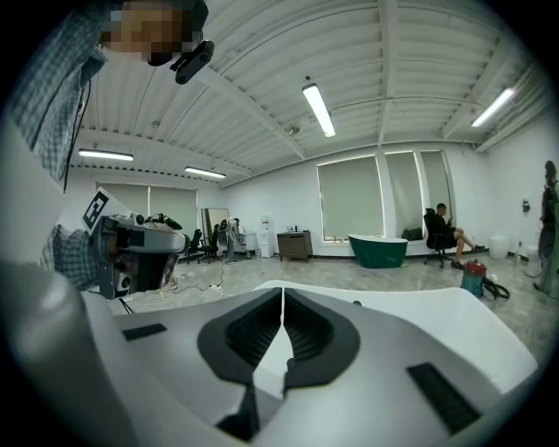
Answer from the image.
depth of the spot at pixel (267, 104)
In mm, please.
1749 mm
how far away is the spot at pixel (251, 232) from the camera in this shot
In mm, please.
4639 mm
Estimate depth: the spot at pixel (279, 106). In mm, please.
1805 mm
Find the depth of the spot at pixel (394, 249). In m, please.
2.136 m
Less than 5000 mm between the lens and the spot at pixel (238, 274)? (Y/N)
Y
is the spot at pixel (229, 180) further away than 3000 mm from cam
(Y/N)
Y
